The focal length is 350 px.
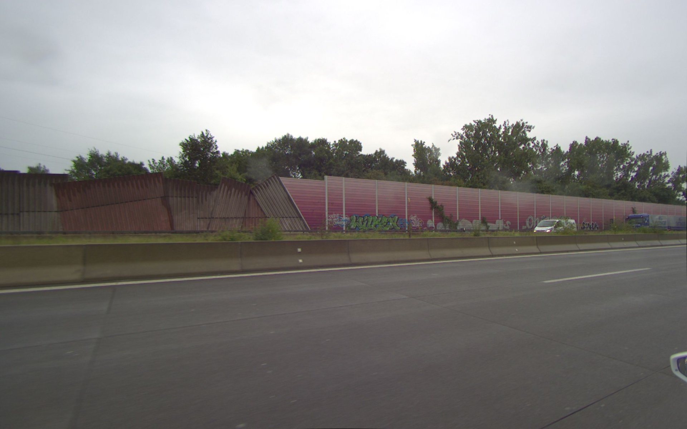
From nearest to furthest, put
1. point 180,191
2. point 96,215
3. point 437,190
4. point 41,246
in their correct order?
point 41,246, point 96,215, point 180,191, point 437,190

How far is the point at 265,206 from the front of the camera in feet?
105

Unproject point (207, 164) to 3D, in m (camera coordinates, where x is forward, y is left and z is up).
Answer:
(35.41, 13.95, 5.10)

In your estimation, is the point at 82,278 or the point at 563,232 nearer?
the point at 82,278

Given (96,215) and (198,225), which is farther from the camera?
(198,225)

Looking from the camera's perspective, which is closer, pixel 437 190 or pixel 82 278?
pixel 82 278

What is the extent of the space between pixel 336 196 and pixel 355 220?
10.6 feet

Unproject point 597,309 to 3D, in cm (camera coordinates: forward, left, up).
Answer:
(607, -433, -152)

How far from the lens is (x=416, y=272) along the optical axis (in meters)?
9.60

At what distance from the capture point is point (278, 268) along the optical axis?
10.1 m

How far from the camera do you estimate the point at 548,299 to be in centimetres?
663

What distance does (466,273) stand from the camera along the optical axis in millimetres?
9545

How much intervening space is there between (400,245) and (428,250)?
1317 millimetres

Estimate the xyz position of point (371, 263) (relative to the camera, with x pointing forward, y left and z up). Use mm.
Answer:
(11270, -801, -1428)

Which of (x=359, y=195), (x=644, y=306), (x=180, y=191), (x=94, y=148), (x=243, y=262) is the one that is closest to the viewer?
(x=644, y=306)

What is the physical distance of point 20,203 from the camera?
927 inches

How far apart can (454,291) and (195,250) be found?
6520 millimetres

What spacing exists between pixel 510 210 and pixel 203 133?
1595 inches

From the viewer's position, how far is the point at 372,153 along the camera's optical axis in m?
74.3

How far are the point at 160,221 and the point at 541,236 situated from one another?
26.3 m

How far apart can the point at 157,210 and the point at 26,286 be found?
73.4 ft

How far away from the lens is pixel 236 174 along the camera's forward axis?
3437cm

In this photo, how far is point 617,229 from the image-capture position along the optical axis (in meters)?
24.0
